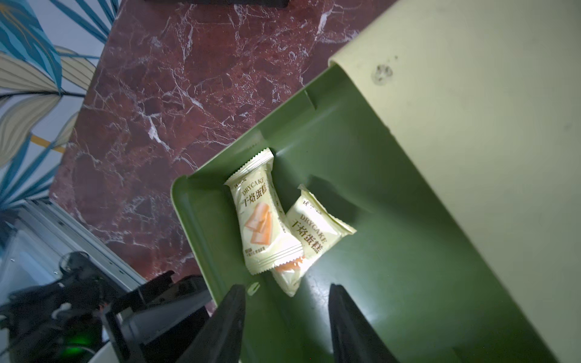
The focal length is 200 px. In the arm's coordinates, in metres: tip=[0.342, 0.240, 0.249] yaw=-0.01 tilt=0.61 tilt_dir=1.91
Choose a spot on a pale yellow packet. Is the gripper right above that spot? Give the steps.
Pale yellow packet: pixel (271, 246)
Going straight down, the gripper lands at: (306, 257)
Error right in the image ≈ -0.025 m
Error up in the image ≈ 0.009 m
Image right, in the arm's axes = (cos(yaw), sin(yaw)) = (cos(-0.01), sin(-0.01)) = (1.000, -0.010)
Image up, in the arm's axes = (-sin(yaw), cos(yaw)) = (0.010, 1.000)
Move = error right × image right + error up × image up = -0.025 × (1.000, -0.010) + 0.009 × (0.010, 1.000) = (-0.025, 0.009) m
Target = tip + move = (0.342, 0.240) + (-0.025, 0.009) = (0.317, 0.249) m
Distance to move = √((-0.025)² + 0.009²) = 0.027 m
Lined up (within 0.02 m)? 0.027 ≥ 0.02, so no
